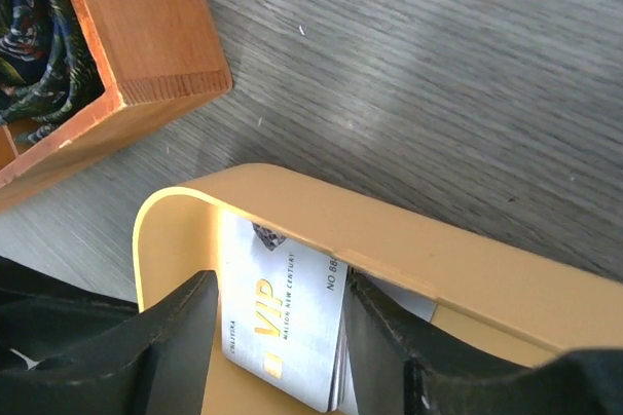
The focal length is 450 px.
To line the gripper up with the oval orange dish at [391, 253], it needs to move 2.9 centimeters right.
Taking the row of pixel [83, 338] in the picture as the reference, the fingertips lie above it.
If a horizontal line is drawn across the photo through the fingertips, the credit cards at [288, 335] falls below it.
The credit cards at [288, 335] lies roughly 3.0 centimeters from the fingertips.
